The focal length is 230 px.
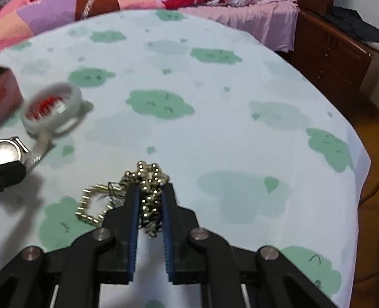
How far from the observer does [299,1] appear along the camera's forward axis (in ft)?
3.585

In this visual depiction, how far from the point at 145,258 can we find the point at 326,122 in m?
0.209

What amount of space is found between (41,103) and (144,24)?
244mm

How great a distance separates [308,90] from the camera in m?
0.245

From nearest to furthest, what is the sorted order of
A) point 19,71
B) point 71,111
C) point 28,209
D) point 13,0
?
1. point 28,209
2. point 71,111
3. point 19,71
4. point 13,0

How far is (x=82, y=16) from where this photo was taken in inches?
26.83

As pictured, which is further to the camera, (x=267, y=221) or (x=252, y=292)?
(x=267, y=221)

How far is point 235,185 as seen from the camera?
168 mm

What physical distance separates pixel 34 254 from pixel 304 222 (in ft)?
0.520

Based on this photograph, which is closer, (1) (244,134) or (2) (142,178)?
(2) (142,178)

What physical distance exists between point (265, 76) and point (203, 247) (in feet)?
0.785

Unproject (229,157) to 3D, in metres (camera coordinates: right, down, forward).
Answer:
(0.032, 0.003, 0.184)

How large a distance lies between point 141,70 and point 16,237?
229mm

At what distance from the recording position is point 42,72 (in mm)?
266

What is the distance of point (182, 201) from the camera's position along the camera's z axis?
6.30 inches

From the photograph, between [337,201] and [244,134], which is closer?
[337,201]

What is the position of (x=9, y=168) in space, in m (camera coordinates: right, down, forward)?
(-0.120, 0.013, 0.118)

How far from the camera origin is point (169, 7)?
2.765 feet

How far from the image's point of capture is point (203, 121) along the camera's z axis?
21.1cm

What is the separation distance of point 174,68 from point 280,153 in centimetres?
16.2

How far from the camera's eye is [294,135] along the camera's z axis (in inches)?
7.74

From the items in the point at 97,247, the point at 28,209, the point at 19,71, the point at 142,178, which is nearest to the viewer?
the point at 97,247

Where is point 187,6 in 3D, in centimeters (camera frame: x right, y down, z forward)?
(2.0, -66.5, 88.9)
